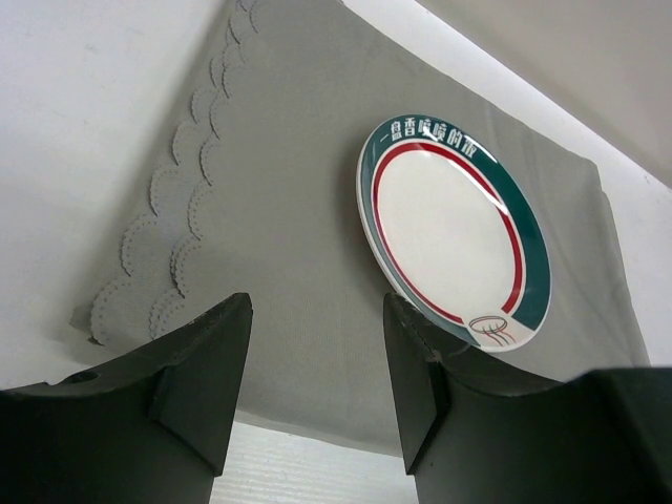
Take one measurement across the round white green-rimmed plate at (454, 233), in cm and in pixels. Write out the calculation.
Actual size ≈ 19.6 cm
Edge pixels: (383, 124), (524, 343)
Apparent size = √((524 − 383)² + (343 − 124)²) = 260 px
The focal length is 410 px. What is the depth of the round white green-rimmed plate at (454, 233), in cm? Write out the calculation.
Distance from the camera = focal length × actual size / apparent size = 410 × 19.6 / 260 = 30.9 cm
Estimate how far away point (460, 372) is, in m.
0.077
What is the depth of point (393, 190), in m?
0.315
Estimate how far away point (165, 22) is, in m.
0.279
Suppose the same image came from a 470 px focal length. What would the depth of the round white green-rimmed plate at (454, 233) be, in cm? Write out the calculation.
Distance from the camera = focal length × actual size / apparent size = 470 × 19.6 / 260 = 35.4 cm
